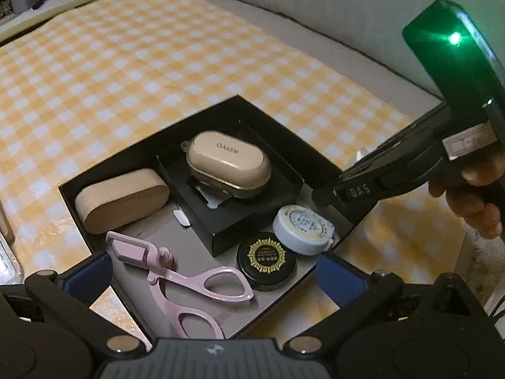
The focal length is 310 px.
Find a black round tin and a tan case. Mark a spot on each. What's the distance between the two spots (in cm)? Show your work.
Black round tin: at (266, 260), depth ≈ 24.2 cm
Tan case: at (229, 161), depth ≈ 24.5 cm
Difference across the image ≈ 8.6 cm
Depth difference = 24.5 - 24.2 = 0.3 cm
Total distance = sqrt(difference across the image^2 + depth difference^2) = sqrt(8.6^2 + 0.3^2) = 8.6 cm
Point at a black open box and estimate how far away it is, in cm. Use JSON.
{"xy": [117, 164], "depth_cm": 25.7}
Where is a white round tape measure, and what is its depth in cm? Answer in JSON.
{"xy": [302, 224], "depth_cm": 24.8}
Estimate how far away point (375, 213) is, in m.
0.288
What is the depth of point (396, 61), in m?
0.471
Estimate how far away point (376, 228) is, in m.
0.278
